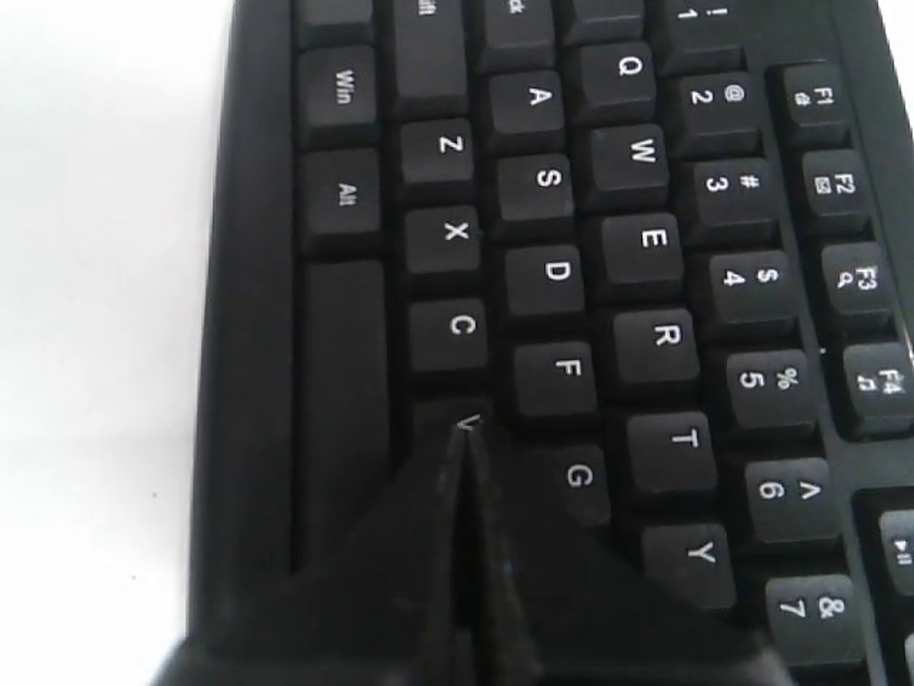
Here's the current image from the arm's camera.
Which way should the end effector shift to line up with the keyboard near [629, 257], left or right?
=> right
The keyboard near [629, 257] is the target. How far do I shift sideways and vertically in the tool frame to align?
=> right: 32 millimetres, up: 37 millimetres
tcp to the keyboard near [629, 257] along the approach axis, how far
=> around 29 millimetres
